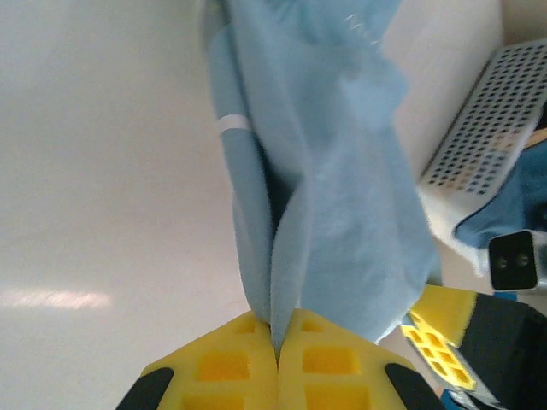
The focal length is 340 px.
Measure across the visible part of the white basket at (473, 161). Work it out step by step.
Physical size ≈ 32.1 cm
Edge pixels: (444, 242), (519, 43)
Apparent size = √((519 − 444)² + (242 − 43)²) = 213 px
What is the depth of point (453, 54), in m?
0.425
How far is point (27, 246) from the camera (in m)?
0.165
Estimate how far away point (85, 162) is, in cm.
17.1
